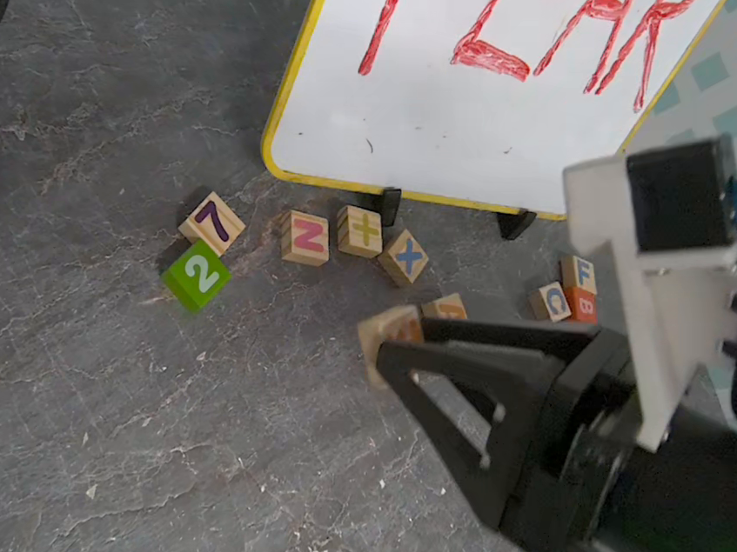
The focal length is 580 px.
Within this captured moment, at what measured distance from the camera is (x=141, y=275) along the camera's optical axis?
12.76 inches

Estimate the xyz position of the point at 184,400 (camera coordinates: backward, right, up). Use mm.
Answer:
(-322, -106, -66)

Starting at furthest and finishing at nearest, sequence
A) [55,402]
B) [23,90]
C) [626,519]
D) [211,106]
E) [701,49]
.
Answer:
[701,49], [211,106], [23,90], [55,402], [626,519]

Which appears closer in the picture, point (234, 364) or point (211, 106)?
point (234, 364)

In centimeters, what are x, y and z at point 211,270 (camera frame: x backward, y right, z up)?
(-33.7, -9.5, 0.3)

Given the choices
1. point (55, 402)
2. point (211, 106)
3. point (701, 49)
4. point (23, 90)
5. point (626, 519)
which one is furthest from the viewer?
point (701, 49)

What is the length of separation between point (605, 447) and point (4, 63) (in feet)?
1.13

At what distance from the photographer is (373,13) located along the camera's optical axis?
341mm

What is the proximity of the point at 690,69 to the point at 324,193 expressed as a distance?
0.52 m

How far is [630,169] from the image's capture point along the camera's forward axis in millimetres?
208

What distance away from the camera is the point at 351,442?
387mm

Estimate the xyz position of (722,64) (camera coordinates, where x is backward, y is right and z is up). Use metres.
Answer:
(-0.710, 0.377, 0.219)

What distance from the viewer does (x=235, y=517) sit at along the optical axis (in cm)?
32.4

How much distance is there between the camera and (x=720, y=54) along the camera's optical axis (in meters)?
0.71

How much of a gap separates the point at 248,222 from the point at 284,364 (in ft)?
0.30

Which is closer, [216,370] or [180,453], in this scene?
[180,453]

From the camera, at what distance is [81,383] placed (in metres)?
0.29

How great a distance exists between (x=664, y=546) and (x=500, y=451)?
0.06 metres

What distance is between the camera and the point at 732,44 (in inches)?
27.61

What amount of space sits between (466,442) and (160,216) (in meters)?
0.21

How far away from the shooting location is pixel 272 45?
438mm

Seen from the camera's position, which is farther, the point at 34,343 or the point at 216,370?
the point at 216,370

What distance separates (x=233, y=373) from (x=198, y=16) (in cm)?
24.2
